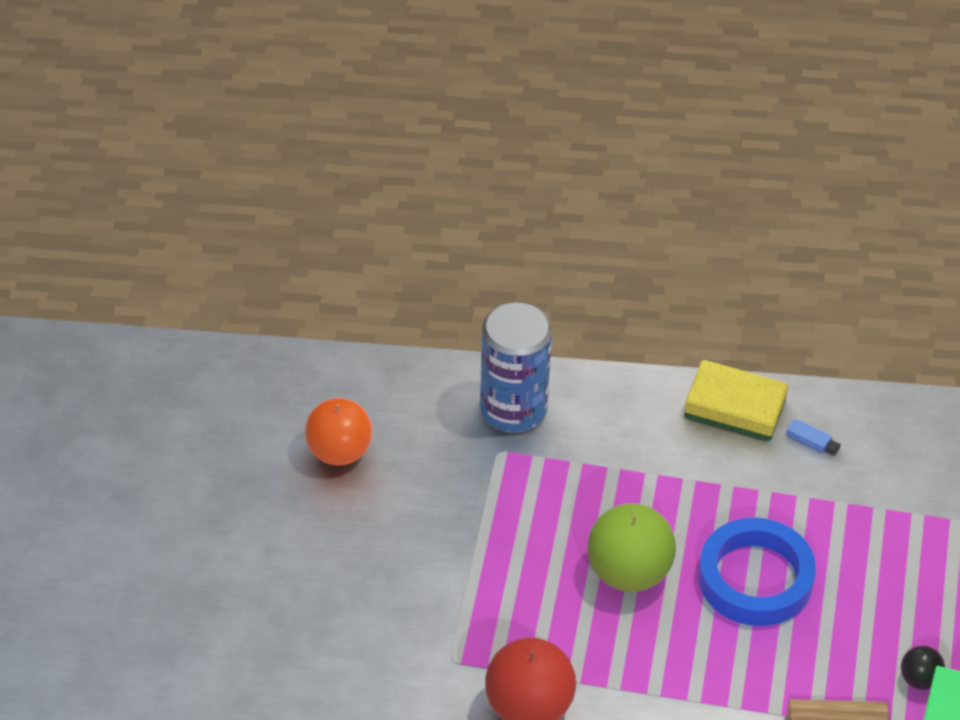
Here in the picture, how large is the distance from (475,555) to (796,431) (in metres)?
0.34

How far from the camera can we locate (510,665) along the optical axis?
97.39 inches

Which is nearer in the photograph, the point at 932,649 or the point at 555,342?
the point at 932,649

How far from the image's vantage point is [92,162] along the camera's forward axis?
162.37 inches

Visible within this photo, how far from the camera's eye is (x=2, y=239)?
13.192 feet

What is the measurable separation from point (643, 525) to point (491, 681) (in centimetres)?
21.0

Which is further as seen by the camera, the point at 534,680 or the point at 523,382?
the point at 523,382

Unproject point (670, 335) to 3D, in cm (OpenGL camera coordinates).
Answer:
(26.4, 3.4, -392.8)

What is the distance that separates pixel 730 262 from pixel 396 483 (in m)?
1.42

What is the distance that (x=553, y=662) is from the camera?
247.6cm

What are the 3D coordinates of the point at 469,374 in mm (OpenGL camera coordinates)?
(-10, -14, -2783)

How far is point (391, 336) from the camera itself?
391.7cm

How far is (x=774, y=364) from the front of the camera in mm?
3897

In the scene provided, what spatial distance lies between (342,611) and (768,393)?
474 millimetres

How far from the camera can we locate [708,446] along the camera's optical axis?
2730 mm

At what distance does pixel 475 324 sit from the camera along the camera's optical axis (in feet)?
12.91

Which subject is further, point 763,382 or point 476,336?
point 476,336
